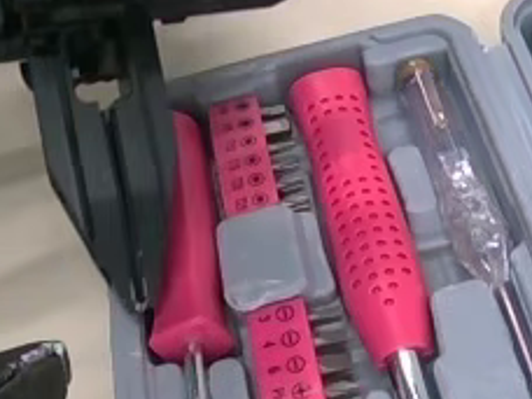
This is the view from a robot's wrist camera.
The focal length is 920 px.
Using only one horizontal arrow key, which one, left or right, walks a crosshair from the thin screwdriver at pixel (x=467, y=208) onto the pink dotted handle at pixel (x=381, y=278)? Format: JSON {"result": "left"}
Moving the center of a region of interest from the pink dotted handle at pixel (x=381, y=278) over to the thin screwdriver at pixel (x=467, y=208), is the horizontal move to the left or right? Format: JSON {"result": "right"}
